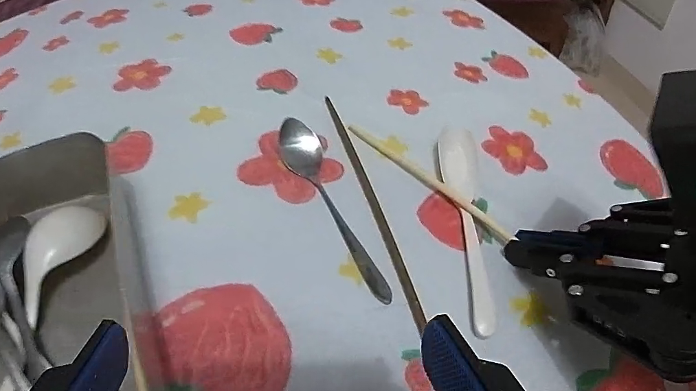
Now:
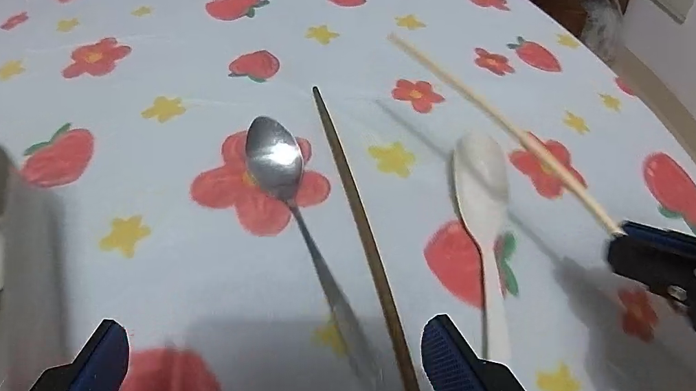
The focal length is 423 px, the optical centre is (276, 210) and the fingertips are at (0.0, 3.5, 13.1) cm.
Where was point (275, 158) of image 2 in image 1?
[301, 146]
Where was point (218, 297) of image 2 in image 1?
[265, 248]
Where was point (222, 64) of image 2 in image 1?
[250, 80]
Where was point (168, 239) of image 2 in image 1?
[223, 208]
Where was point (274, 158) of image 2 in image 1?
[300, 146]
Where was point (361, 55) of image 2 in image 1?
[361, 71]
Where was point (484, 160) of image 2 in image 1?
[462, 148]
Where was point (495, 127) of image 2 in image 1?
[470, 123]
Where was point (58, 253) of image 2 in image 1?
[134, 223]
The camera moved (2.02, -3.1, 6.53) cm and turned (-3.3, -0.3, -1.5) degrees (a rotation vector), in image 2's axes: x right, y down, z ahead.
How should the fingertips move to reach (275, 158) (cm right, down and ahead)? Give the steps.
Match in image 1: (301, 146)
Lens distortion: small
Without the rotation = (301, 146) rotated by (3.3, 0.3, 1.5) degrees = (306, 122)
Parallax in y = 122 - 158 = -36 px
Pixels from centre = 122 - 210 = -88 px
Depth = (focal length × move down - pixels from centre × move ahead) / parallax = (423 × (-3.1) - (-88) × 6.53) / (-36) = (-1311.3 - (-574.64)) / (-36) = -736.66 / (-36) = 20.5 cm
Right of the camera = (x - centre x) × depth / focal length = (275 - 276) × 20.5 / 423 = 0.0 cm
Down from the camera = (y - centre y) × depth / focal length = (158 - 210) × 20.5 / 423 = -2.5 cm
From the fingertips = (right, down, depth) - fingertips = (0.0, -2.5, 20.5) - (0.0, 3.5, 13.1) = (0.0, -6.0, 7.4) cm
Between the fingers? no
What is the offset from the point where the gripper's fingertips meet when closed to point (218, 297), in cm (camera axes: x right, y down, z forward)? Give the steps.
Match in image 1: (265, 248)
Lens distortion: small
Without the rotation = (265, 248) rotated by (3.3, 0.3, 1.5) degrees = (267, 223)
Parallax in y = 223 - 297 = -74 px
Pixels from centre = 223 - 210 = 13 px
Depth = (focal length × move down - pixels from centre × move ahead) / parallax = (423 × (-3.1) - 13 × 6.53) / (-74) = (-1311.3 - 84.89) / (-74) = -1396.19 / (-74) = 18.9 cm
Right of the camera = (x - centre x) × depth / focal length = (218 - 276) × 18.9 / 423 = -2.6 cm
Down from the camera = (y - centre y) × depth / focal length = (297 - 210) × 18.9 / 423 = 3.9 cm
From the fingertips = (right, down, depth) - fingertips = (-2.6, 3.9, 18.9) - (0.0, 3.5, 13.1) = (-2.6, 0.4, 5.8) cm
Between the fingers? no
